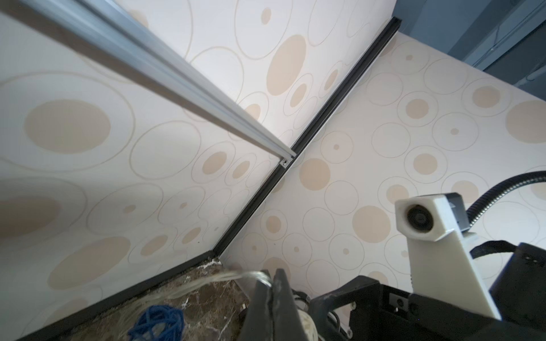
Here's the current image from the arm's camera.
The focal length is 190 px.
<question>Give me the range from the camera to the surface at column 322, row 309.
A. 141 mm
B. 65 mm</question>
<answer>A</answer>
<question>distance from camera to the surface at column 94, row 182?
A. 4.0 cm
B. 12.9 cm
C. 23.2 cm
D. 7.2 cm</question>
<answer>C</answer>
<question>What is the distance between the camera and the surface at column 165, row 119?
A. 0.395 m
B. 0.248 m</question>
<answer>B</answer>
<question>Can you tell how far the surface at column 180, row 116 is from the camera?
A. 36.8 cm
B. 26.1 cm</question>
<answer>B</answer>
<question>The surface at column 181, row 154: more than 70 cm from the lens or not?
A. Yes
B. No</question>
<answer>B</answer>
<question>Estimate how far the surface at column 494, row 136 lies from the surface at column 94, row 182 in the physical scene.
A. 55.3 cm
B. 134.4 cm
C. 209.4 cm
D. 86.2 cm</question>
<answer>D</answer>
